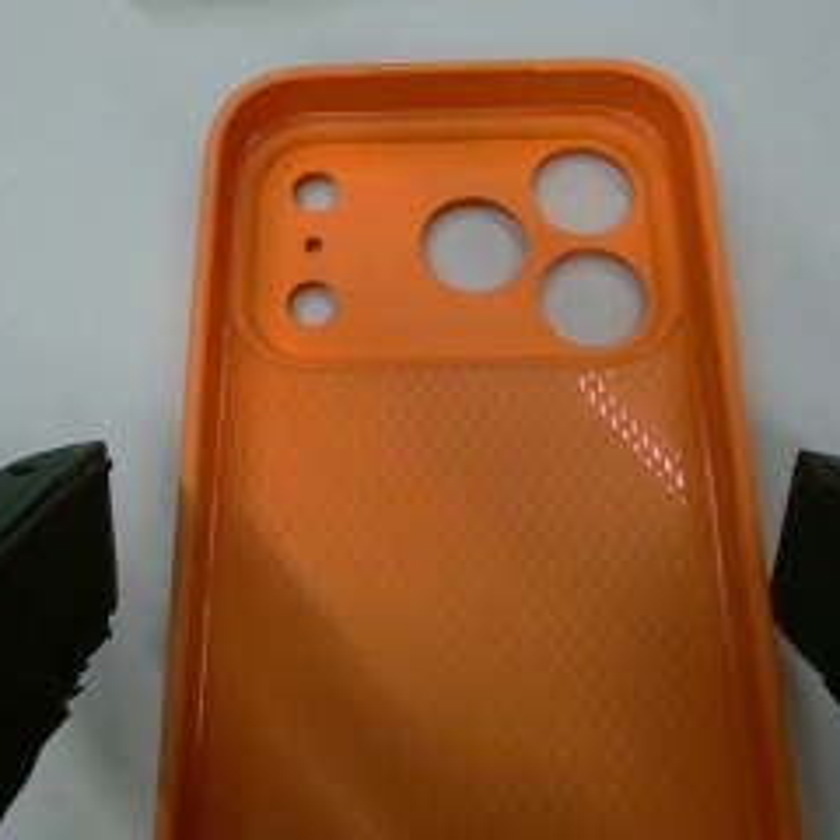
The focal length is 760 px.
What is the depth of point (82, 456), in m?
0.084
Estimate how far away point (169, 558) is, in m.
0.112
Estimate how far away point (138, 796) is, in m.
0.103
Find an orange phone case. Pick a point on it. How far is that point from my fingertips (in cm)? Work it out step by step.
Where the fingertips would meet: pixel (427, 478), depth ≈ 11.2 cm
Orange phone case: pixel (463, 509), depth ≈ 10.8 cm
Forward = object depth − fingertip depth = 10.8 − 11.2 = -0.4 cm
Right of the fingertips ≈ 0.5 cm
Down from the fingertips ≈ 0.4 cm
Distance = √(forward² + right² + down²) = √((-0.4)² + 0.5² + 0.4²) = 0.8 cm
